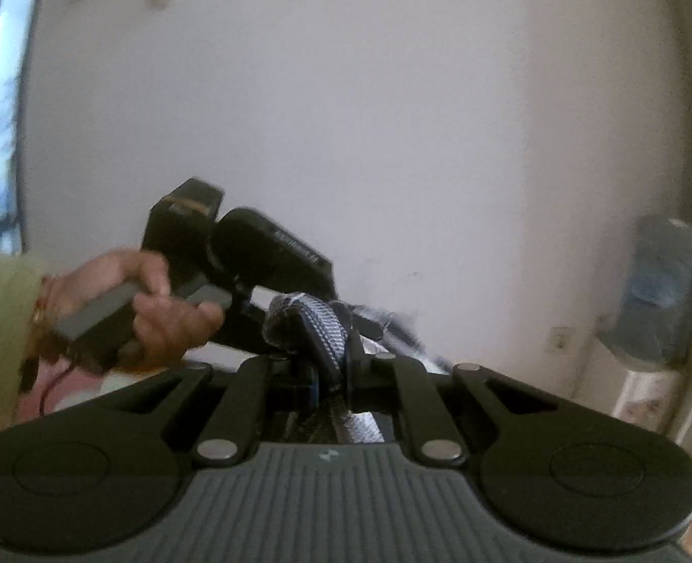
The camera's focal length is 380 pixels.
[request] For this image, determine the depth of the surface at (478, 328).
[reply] The camera is 108.8 cm from the surface at (478, 328).
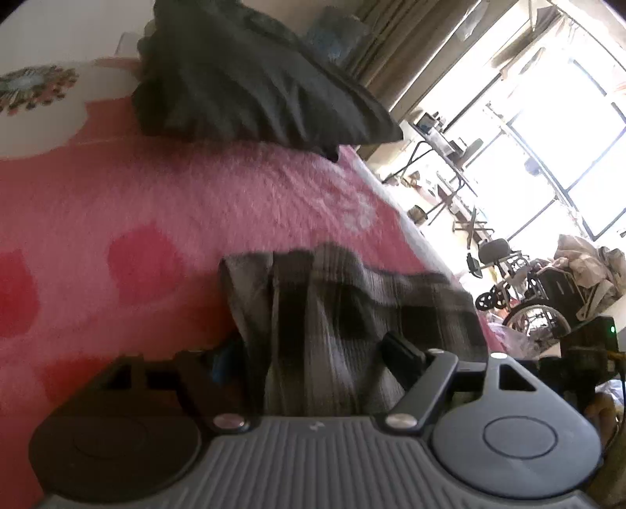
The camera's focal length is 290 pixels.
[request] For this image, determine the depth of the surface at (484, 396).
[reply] The camera is 6.2 cm from the surface at (484, 396).
